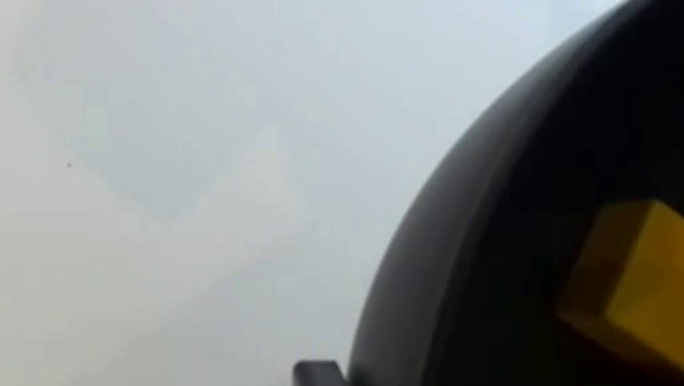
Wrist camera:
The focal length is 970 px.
From the look of it, pixel x=68, y=93 is thirty-two centimetres from the camera.
Measured from the camera, pixel x=382, y=109 is thirty-six centimetres away.
The depth at pixel x=363, y=228 is thirty-six centimetres.
The depth of pixel x=57, y=113 is thirty-two centimetres.
Looking at pixel x=182, y=97 and pixel x=528, y=218, what sits nearer the lens is pixel x=528, y=218.
